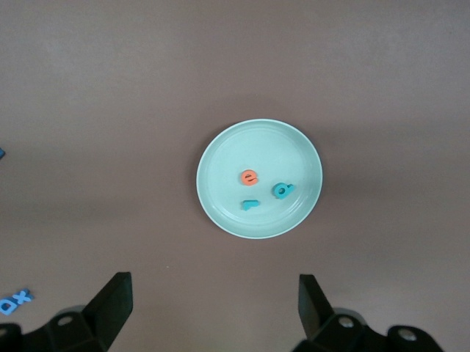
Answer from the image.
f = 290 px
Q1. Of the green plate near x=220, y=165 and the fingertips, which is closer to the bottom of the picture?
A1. The fingertips.

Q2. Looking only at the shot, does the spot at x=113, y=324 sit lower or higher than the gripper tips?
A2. Lower.

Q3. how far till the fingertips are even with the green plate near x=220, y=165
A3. 0.297 m.

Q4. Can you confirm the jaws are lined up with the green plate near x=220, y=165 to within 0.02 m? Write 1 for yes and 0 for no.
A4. 0

